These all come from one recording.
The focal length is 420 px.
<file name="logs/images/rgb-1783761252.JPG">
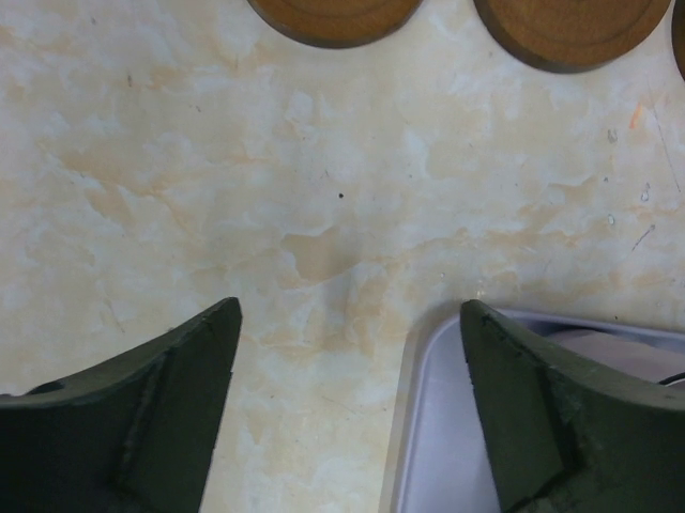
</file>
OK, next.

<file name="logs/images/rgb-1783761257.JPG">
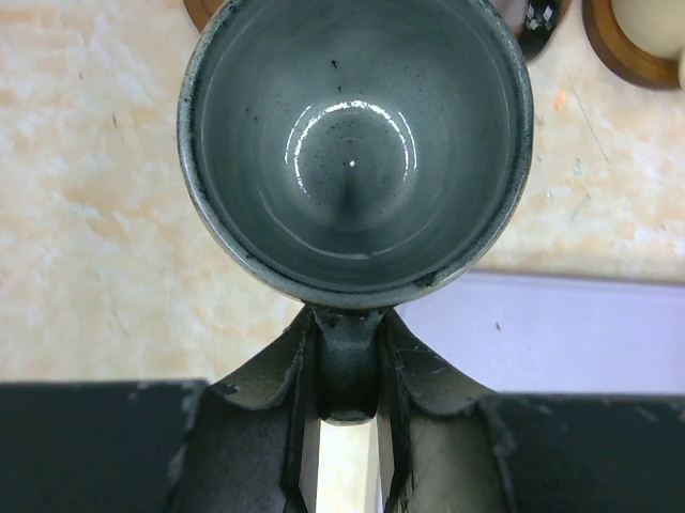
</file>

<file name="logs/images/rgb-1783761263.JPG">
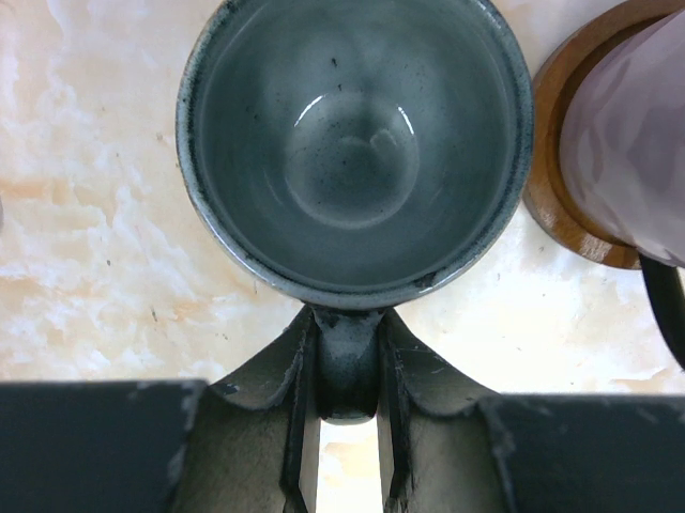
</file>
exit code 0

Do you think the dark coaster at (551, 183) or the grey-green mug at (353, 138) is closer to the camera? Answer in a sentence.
Of the grey-green mug at (353, 138) and the dark coaster at (551, 183), the one nearer the lens is the grey-green mug.

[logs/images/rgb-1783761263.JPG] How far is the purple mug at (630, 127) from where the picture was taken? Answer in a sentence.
The estimated depth of the purple mug at (630, 127) from the camera is 4.7 in.

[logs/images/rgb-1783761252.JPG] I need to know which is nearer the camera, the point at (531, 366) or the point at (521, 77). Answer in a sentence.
Comparing how far the point at (531, 366) and the point at (521, 77) are from the camera, the nearer is the point at (531, 366).

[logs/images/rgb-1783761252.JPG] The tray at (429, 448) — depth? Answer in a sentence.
The distance from the camera to the tray at (429, 448) comes out to 9.1 in.

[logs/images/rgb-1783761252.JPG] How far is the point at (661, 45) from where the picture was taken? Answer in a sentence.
The distance from the camera to the point at (661, 45) comes out to 9.1 in.

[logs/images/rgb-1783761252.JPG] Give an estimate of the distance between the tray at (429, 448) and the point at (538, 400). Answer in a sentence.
The Euclidean distance from the tray at (429, 448) to the point at (538, 400) measures 6.5 in.

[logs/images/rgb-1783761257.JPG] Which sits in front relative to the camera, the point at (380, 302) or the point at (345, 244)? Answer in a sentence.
Between the point at (380, 302) and the point at (345, 244), the one that comes first in depth is the point at (380, 302).

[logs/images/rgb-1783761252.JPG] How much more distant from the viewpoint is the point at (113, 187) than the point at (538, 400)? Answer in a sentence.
Along the optical axis, the point at (113, 187) is offset behind the point at (538, 400) by 5.2 in.

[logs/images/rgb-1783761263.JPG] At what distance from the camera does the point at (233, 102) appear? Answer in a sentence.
Relative to the camera, the point at (233, 102) sits at a depth of 4.1 in.

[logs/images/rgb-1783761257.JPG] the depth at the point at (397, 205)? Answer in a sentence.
Along the camera's viewing axis, the point at (397, 205) is 4.8 in out.

